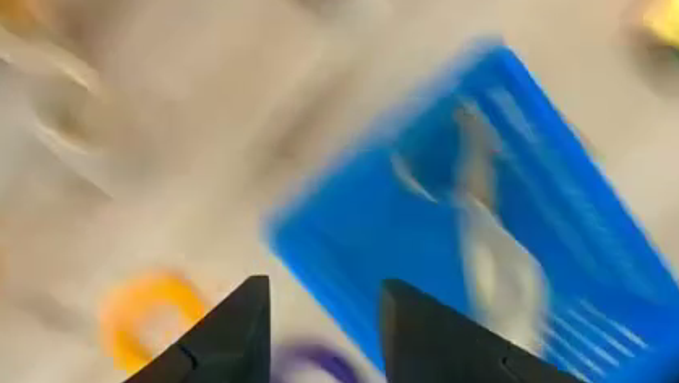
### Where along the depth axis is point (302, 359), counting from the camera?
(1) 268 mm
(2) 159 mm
1

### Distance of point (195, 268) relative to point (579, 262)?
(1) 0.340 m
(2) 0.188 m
2

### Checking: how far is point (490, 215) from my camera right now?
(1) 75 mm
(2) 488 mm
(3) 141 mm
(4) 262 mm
4

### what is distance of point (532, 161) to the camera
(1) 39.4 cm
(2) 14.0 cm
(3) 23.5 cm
3

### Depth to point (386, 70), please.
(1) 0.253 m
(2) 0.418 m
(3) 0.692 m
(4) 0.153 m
1

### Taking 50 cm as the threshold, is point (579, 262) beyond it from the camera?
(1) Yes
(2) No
2

